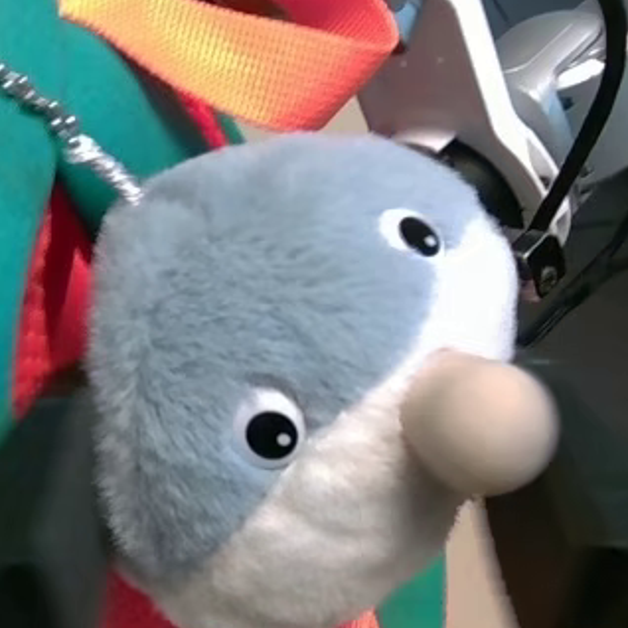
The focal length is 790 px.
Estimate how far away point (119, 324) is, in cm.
9.1
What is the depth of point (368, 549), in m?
0.084
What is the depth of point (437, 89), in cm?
21.3
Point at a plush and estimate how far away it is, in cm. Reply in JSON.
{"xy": [309, 393], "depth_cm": 8.3}
